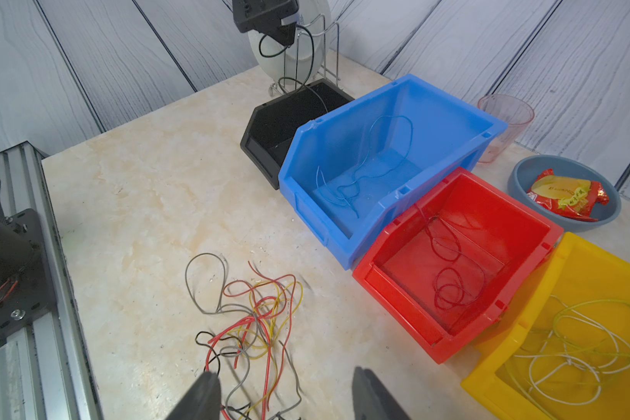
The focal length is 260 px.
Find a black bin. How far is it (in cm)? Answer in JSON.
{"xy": [278, 118], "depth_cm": 43.8}
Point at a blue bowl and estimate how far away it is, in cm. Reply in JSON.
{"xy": [535, 164], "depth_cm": 37.0}
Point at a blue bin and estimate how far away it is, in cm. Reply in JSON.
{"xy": [362, 148], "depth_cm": 41.1}
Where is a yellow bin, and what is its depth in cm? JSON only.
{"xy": [583, 273], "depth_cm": 26.1}
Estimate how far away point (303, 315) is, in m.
0.311
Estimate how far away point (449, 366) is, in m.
0.273
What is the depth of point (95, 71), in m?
0.521
